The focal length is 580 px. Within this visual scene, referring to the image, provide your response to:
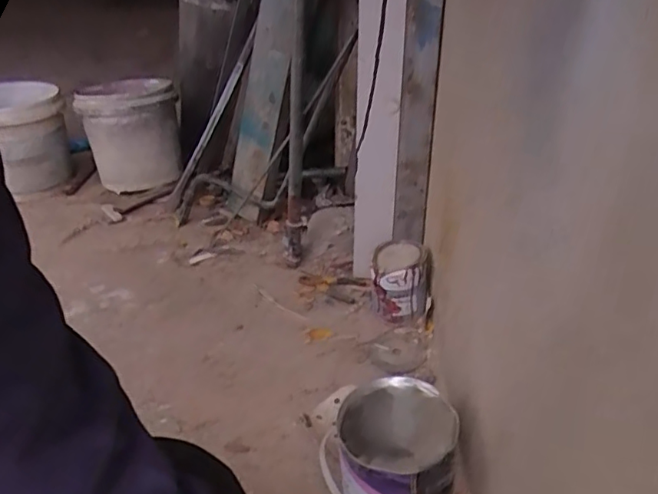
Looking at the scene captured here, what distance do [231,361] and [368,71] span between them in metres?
0.611

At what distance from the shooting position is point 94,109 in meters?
1.538

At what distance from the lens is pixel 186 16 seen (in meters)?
1.935

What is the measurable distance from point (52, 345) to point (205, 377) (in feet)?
2.587

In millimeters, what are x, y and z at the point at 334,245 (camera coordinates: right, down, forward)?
(12, -2, 1330)

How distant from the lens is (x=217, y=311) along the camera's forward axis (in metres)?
1.195

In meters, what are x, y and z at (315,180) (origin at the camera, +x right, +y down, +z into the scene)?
(-0.036, -0.187, 1.645)

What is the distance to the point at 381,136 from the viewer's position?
1162 millimetres

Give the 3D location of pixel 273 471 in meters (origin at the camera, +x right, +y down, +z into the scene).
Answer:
(-0.080, 0.327, 0.850)

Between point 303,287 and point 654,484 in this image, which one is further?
point 303,287

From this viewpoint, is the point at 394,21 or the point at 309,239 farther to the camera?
the point at 309,239

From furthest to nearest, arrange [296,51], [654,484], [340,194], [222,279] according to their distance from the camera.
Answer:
[340,194], [222,279], [296,51], [654,484]

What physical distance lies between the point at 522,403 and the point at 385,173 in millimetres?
709

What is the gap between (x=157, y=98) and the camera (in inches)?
64.76

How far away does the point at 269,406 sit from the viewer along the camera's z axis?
3.150 feet

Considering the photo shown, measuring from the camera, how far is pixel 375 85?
113.6cm

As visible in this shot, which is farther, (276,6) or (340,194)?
(340,194)

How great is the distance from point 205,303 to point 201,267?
15.0 cm

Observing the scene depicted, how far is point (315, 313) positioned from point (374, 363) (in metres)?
0.191

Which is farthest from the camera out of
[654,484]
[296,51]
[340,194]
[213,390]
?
[340,194]

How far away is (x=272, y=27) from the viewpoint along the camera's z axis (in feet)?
4.076

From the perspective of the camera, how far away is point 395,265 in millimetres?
1079
